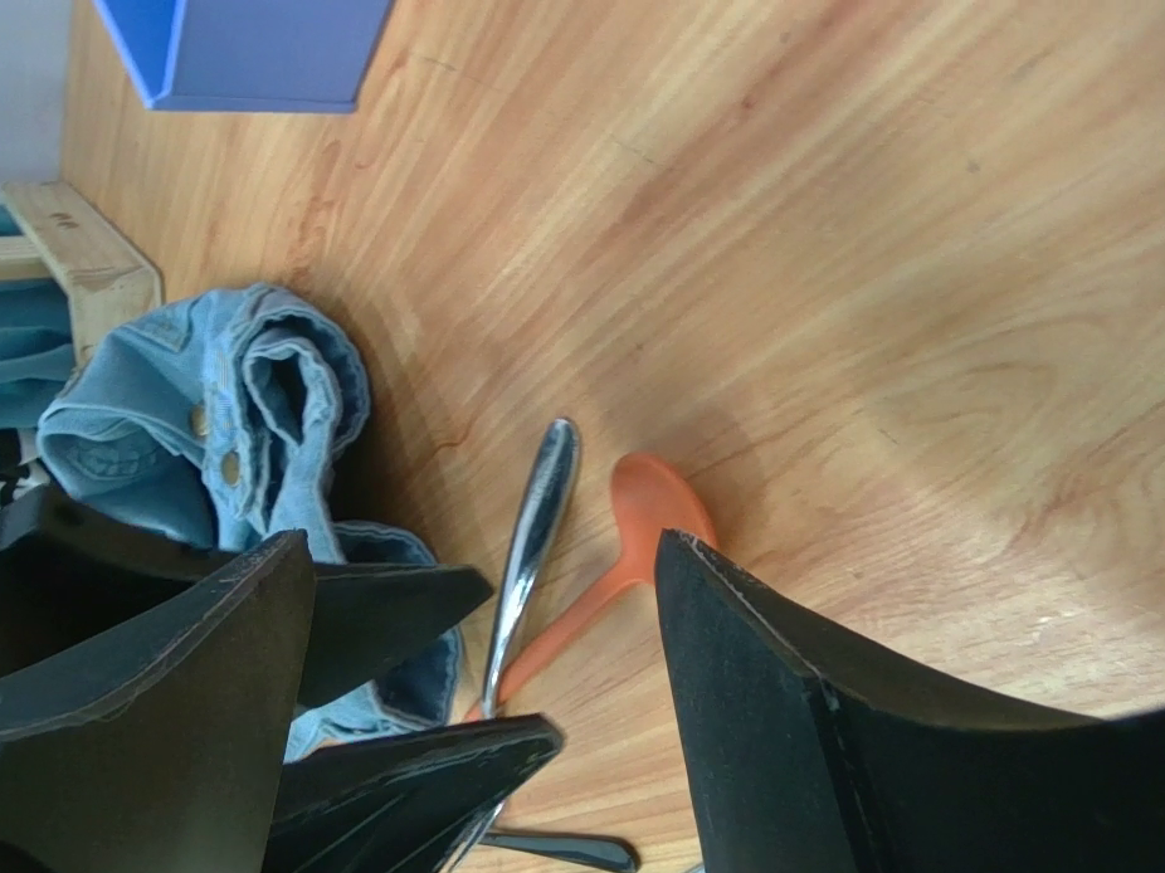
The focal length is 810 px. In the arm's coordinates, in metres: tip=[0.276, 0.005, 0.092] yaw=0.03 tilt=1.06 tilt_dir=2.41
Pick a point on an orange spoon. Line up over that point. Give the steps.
Orange spoon: pixel (653, 498)
Spot straight below the gripper: (742, 471)
Offset right in the picture ≈ -0.024 m
Offset up in the picture ≈ -0.012 m
Picture right, in the arm's axes = (cos(yaw), sin(yaw)) = (cos(0.03), sin(0.03)) = (1.000, 0.030)
Picture up, in the arm's axes = (-sin(yaw), cos(yaw)) = (-0.030, 1.000)
Move = offset right · picture right + offset up · picture up = -0.024 · (1.000, 0.030) + (-0.012) · (-0.030, 1.000) = (-0.024, -0.013) m
New position = tip + move = (0.276, 0.005) + (-0.024, -0.013) = (0.252, -0.008) m
Distance to move = √((-0.024)² + (-0.013)²) = 0.027 m
Lined up before the move (within 0.02 m)? 0.027 ≥ 0.02, so no
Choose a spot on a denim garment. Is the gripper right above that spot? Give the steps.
Denim garment: pixel (150, 438)
Spot straight below the gripper: (742, 471)
Offset right in the picture ≈ -0.349 m
Offset up in the picture ≈ -0.045 m (measured parallel to the ground, though from here the point appears above the landing spot)
Picture right, in the arm's axes = (cos(yaw), sin(yaw)) = (cos(0.03), sin(0.03)) = (1.000, 0.030)
Picture up, in the arm's axes = (-sin(yaw), cos(yaw)) = (-0.030, 1.000)
Move = offset right · picture right + offset up · picture up = -0.349 · (1.000, 0.030) + (-0.045) · (-0.030, 1.000) = (-0.348, -0.055) m
New position = tip + move = (0.276, 0.005) + (-0.348, -0.055) = (-0.072, -0.050) m
Distance to move = √((-0.348)² + (-0.055)²) = 0.352 m
Lined up (within 0.02 m)? 0.352 ≥ 0.02, so no
